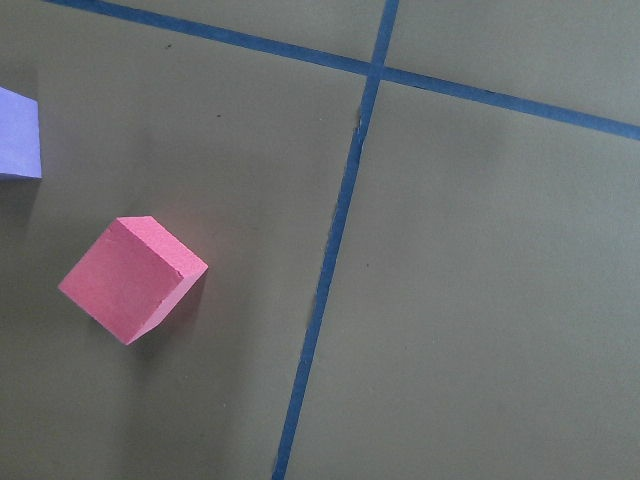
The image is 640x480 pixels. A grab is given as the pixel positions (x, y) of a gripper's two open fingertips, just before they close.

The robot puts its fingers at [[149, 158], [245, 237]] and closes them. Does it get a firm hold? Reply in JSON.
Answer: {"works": false, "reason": "misses"}

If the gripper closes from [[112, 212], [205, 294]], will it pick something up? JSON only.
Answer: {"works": true}

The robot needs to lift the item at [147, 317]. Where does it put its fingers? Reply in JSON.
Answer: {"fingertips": [[95, 238], [184, 313]]}

